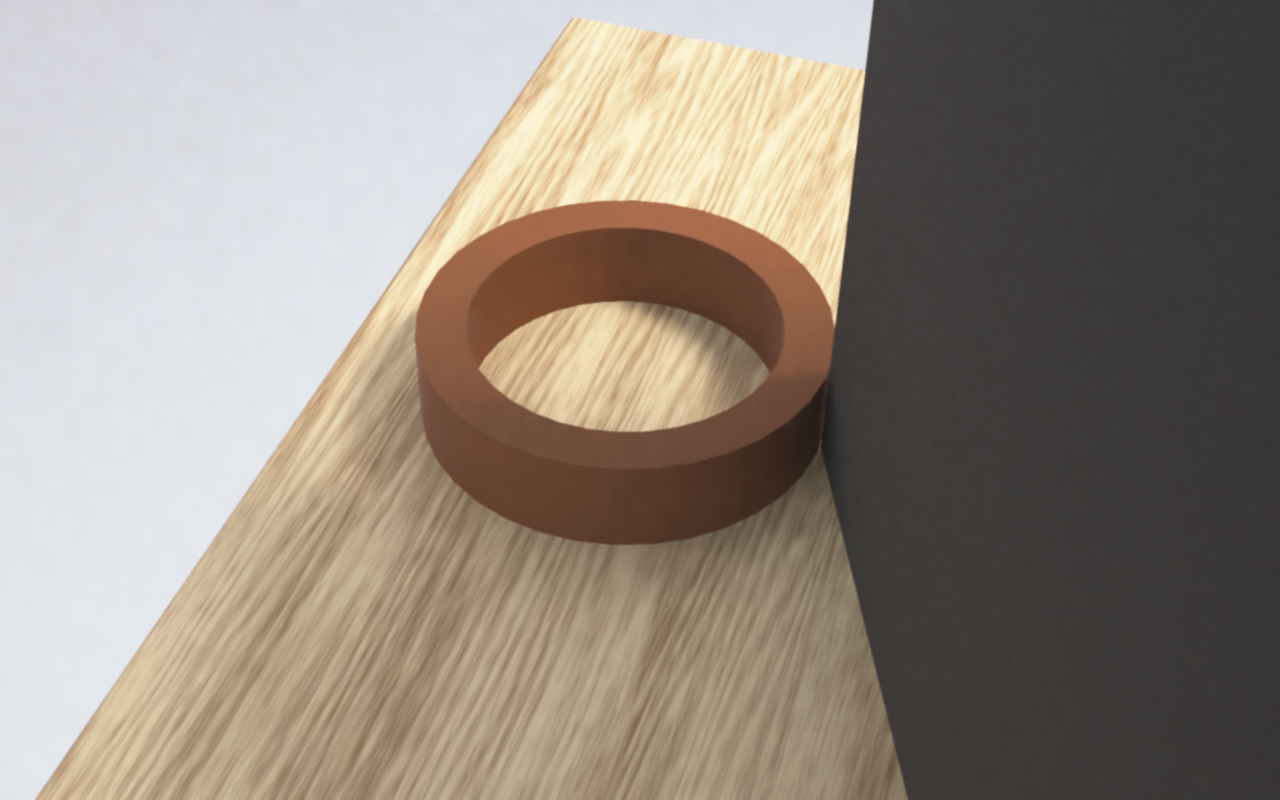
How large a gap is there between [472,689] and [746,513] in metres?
0.078

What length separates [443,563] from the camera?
1.331ft

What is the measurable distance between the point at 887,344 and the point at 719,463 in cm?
5.8

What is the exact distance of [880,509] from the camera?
1.223ft

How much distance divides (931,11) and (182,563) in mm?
1280

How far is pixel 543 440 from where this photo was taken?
40.1cm

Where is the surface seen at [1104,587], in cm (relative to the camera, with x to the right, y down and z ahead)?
(6.1, 2.5, 23.8)

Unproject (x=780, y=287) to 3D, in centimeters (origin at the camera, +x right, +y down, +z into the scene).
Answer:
(3.4, -2.7, 44.3)

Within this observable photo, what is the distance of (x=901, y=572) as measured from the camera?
356 millimetres

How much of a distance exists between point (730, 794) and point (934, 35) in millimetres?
153

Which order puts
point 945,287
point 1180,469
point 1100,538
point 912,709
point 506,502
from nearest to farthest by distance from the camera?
1. point 1180,469
2. point 1100,538
3. point 945,287
4. point 912,709
5. point 506,502

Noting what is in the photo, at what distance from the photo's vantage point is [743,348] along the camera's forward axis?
46.3cm

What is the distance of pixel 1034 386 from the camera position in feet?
0.866

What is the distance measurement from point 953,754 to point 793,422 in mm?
107

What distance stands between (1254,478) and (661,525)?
227 millimetres

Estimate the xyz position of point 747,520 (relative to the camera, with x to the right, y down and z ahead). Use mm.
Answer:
(25, 28, 418)

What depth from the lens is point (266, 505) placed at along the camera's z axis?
41.8 cm

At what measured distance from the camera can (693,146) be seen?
531mm

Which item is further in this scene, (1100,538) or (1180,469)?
(1100,538)

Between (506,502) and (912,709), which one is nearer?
(912,709)

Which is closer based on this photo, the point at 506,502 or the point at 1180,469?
the point at 1180,469

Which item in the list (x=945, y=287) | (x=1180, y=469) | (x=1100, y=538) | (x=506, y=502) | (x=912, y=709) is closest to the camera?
(x=1180, y=469)

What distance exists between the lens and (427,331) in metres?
0.428
